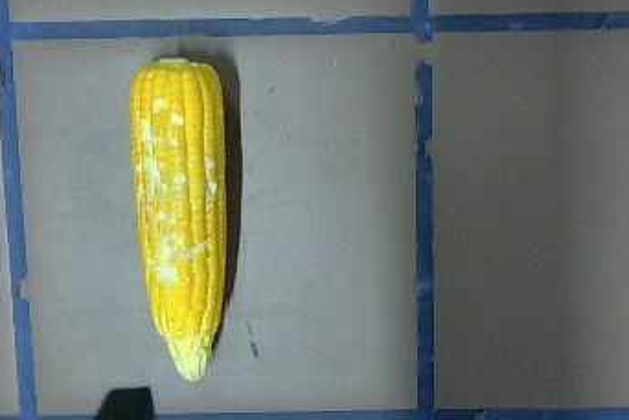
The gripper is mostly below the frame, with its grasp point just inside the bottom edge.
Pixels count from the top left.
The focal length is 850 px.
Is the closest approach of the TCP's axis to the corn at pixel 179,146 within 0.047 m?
no
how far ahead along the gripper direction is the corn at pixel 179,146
approx. 289 mm
